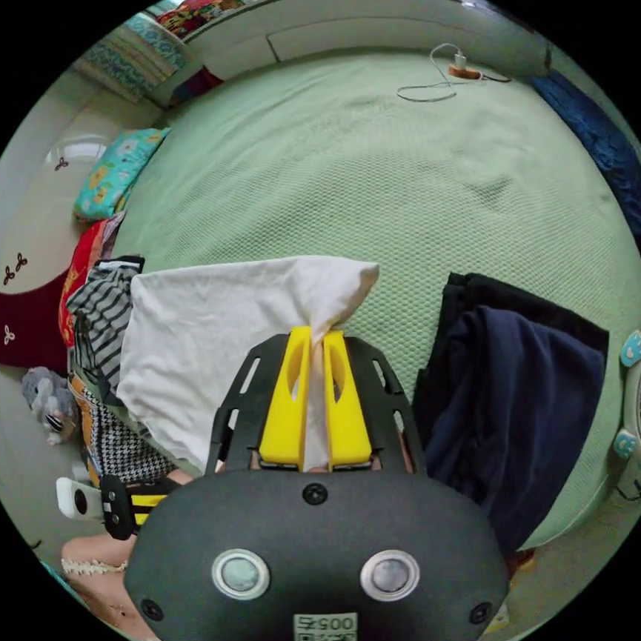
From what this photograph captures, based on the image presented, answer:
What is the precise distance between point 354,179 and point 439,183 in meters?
0.12

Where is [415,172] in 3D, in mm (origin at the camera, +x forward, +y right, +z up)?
(241, 136, 218)

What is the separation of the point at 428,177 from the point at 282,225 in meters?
0.22

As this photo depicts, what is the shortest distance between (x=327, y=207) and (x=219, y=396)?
0.31 metres

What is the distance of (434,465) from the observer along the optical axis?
0.435 ft

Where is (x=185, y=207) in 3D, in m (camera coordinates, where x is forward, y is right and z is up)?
(0.371, -0.300, 0.257)

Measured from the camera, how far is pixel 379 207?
0.25 m

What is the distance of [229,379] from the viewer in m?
0.27

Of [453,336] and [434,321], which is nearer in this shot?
[453,336]

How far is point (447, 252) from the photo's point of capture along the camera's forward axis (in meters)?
0.21

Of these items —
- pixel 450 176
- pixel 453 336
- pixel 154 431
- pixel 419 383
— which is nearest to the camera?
pixel 453 336

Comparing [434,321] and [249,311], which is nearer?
[434,321]

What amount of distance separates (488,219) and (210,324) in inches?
16.77

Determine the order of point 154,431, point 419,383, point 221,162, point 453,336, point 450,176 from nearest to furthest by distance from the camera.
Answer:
point 453,336 → point 419,383 → point 450,176 → point 154,431 → point 221,162

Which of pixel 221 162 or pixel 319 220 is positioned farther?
pixel 221 162

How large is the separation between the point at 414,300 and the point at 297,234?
178 mm

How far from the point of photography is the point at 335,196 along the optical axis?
0.878 ft

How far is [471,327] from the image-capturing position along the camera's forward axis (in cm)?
15.0

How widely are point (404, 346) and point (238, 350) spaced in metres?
0.21

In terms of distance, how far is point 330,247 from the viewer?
25.7 centimetres

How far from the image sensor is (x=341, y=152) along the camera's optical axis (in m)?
0.28

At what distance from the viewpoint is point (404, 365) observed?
210 mm

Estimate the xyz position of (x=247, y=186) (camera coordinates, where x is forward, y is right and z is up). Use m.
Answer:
(0.322, -0.131, 0.246)
